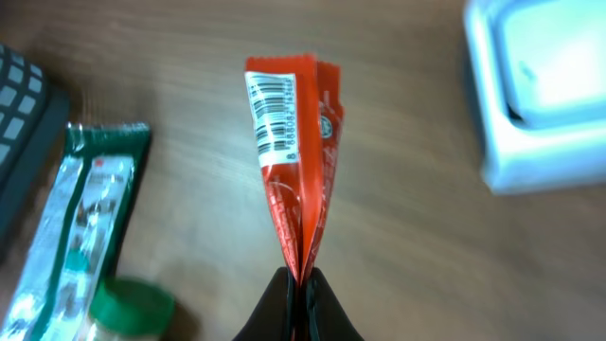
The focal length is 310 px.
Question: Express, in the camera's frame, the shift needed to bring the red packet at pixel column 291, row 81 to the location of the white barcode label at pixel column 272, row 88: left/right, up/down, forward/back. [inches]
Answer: left 0.2 inches; down 0.1 inches; back 0.0 inches

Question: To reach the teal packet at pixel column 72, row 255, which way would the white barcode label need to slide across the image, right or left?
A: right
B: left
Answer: B: left

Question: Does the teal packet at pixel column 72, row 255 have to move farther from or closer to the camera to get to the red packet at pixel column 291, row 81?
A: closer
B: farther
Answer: A: closer

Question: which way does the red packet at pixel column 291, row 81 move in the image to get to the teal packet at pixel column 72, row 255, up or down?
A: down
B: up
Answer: A: down

